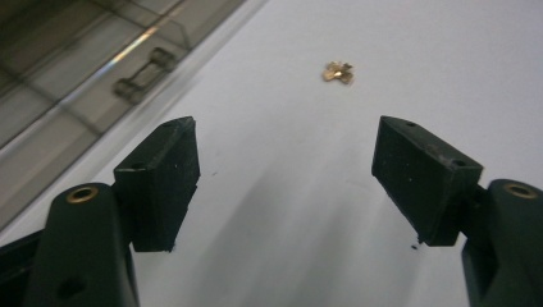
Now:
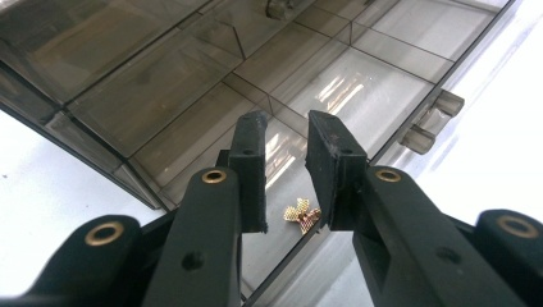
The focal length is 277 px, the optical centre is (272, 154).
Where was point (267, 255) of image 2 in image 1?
[18, 197]
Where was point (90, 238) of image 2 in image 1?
on the gripper
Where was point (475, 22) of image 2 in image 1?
out of view
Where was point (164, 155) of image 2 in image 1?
out of view
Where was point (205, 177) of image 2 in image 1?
on the gripper
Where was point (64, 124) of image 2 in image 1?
out of view
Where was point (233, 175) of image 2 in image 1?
on the gripper
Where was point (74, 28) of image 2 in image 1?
out of view
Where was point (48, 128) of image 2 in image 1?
out of view
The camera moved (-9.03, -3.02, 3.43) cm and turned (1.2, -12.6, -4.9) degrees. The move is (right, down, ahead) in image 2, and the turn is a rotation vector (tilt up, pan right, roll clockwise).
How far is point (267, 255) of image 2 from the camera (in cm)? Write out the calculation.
In image 1: (18, 197)
Lens distortion: small
With the camera's turn undone = (18, 197) rotated by (-1.2, 12.6, 4.9) degrees = (110, 180)
Disparity in x = 110 - 267 = -157 px
Pixels from centre = 110 - 272 = -162 px
Depth = (focal length * move right - pixels from centre * move ahead) / disparity = (277 * (-9.03) - (-162) * 3.43) / (-157) = (-2501.31 - (-555.66)) / (-157) = -1945.65 / (-157) = 12.4 cm
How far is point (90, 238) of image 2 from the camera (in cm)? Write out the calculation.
In image 1: it moves with the camera, so can't triangulate
Depth by eye: about 5.6 cm
